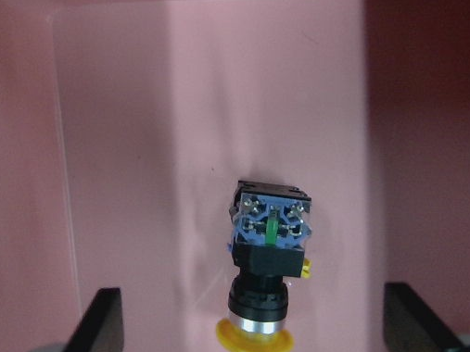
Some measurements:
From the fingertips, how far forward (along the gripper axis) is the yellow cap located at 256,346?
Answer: 4 cm
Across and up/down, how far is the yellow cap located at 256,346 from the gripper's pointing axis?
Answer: 1 cm to the right, 4 cm down
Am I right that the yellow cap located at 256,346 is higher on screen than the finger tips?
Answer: no
